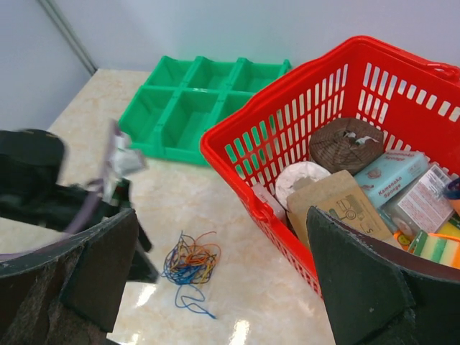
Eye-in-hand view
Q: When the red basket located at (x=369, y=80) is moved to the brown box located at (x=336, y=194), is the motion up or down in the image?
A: down
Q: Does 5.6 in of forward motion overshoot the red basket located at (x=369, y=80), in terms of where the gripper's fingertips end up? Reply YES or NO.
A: NO
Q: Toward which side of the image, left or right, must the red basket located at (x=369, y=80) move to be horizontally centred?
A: left
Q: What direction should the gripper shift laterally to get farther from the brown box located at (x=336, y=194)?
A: left
